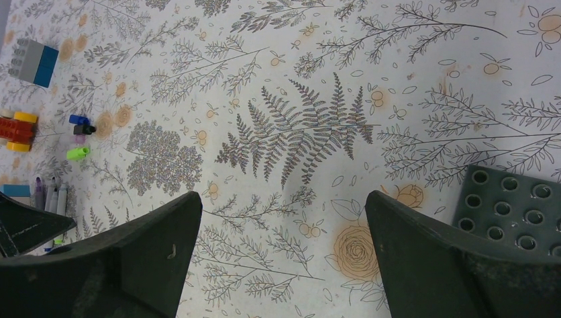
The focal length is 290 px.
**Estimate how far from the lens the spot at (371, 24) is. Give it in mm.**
244 mm.

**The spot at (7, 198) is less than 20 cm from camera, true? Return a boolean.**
False

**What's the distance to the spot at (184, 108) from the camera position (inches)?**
13.0 in.

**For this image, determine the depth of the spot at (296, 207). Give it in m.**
0.252 m.

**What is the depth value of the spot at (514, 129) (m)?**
0.189 m.

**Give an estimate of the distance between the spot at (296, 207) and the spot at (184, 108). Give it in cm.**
17.6 cm.

